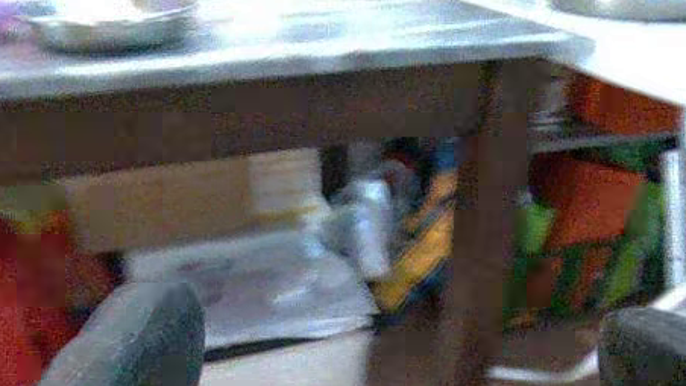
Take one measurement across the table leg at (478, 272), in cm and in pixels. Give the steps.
True size ~ 7.0 cm
Opposite edges: (452, 268), (504, 276)
Apparent size = sqrt((504 - 452)**2 + (276 - 268)**2) = 53 px
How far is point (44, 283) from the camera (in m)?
0.87
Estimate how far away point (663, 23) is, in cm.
73.6
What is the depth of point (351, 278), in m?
1.07
